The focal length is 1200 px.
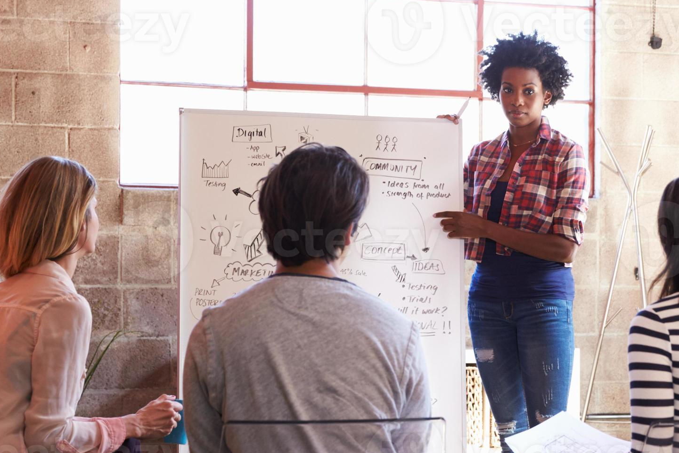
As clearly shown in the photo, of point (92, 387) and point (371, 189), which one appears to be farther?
point (92, 387)

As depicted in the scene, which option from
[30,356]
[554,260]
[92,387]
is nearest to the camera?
[30,356]

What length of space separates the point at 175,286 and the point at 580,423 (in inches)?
99.9

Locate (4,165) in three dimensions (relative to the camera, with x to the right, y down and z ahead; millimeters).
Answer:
(-1204, -216, 4508)

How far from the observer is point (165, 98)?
472cm

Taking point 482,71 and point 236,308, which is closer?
point 236,308

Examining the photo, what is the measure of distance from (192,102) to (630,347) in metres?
3.00

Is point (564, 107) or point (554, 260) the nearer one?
point (554, 260)

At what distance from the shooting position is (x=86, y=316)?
2298mm

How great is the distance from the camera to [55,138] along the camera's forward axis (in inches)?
179

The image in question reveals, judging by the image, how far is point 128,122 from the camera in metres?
4.69

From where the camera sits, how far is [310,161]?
1982mm

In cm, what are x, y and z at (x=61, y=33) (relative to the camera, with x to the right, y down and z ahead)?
(-101, -70, 456)

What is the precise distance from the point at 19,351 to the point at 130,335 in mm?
2309

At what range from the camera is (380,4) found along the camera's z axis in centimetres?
491

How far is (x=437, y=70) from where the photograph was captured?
4953 millimetres

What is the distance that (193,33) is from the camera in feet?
15.7

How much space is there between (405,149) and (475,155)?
0.79 feet

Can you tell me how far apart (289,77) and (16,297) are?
2659 mm

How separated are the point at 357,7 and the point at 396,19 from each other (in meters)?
0.16

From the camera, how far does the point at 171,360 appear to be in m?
4.61

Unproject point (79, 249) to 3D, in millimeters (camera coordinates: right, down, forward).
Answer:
(-515, 48, 2467)

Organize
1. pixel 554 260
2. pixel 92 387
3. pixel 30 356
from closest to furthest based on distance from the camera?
1. pixel 30 356
2. pixel 554 260
3. pixel 92 387
